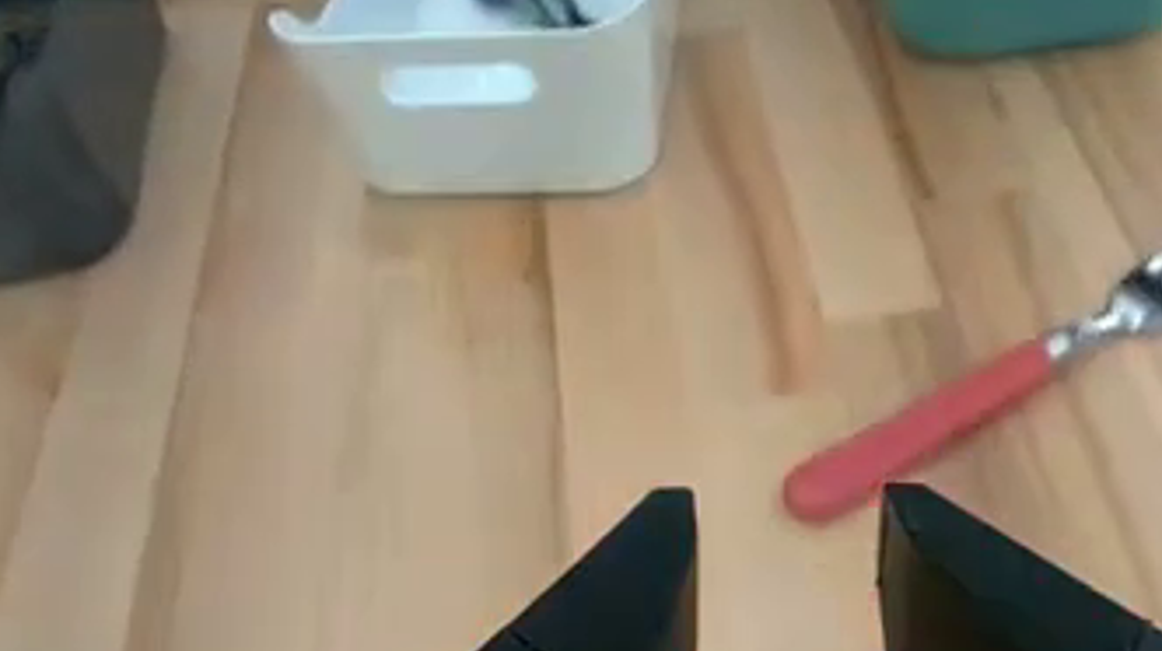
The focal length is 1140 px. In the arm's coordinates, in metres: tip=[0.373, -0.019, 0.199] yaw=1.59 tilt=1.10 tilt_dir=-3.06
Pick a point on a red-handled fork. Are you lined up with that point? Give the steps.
Red-handled fork: pixel (1034, 362)
Spot straight below the gripper: below the picture
Error right in the picture ≈ 0.078 m
Error up in the picture ≈ 0.179 m
Picture right, in the arm's axes = (cos(yaw), sin(yaw)) = (cos(1.59), sin(1.59)) = (-0.019, 1.000)
Picture up, in the arm's axes = (-sin(yaw), cos(yaw)) = (-1.000, -0.019)
Move = error right × picture right + error up × picture up = 0.078 × (-0.019, 1.000) + 0.179 × (-1.000, -0.019) = (-0.180, 0.075) m
New position = tip + move = (0.373, -0.019) + (-0.180, 0.075) = (0.193, 0.056) m
Length of the move = √((-0.180)² + 0.075²) = 0.195 m
Lined up (within 0.02 m)? 0.195 ≥ 0.02, so no
